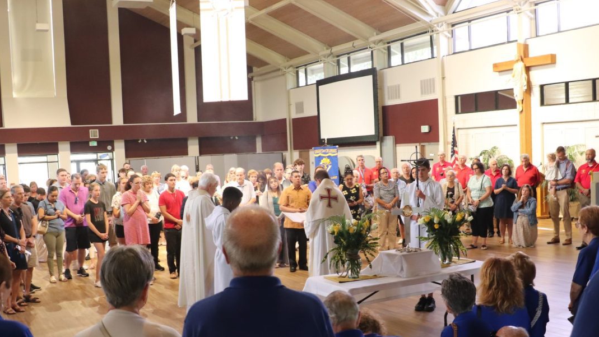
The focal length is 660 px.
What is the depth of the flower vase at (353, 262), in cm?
603.7
